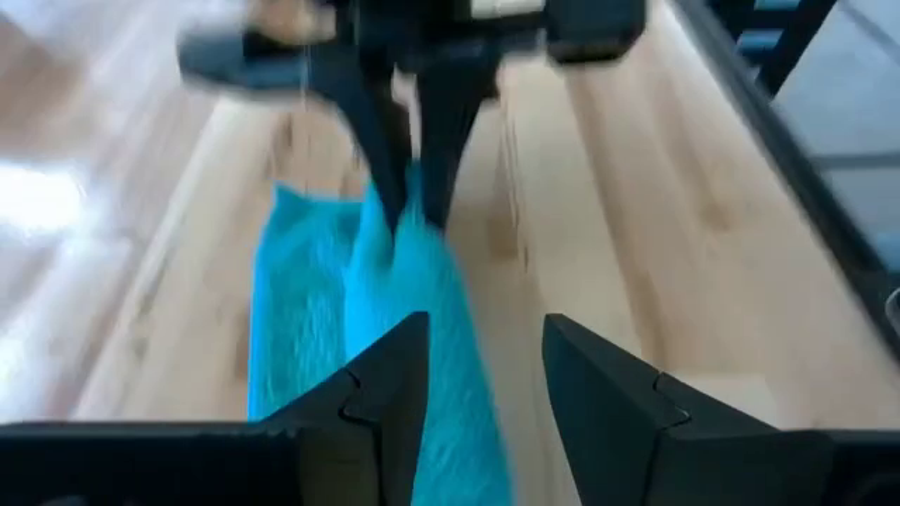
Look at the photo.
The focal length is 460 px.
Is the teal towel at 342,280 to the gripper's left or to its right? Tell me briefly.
From what I can see, left.
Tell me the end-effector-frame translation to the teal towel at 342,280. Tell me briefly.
It's 59 mm left, 22 mm down and 87 mm forward.
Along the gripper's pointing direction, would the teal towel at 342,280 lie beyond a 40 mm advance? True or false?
True
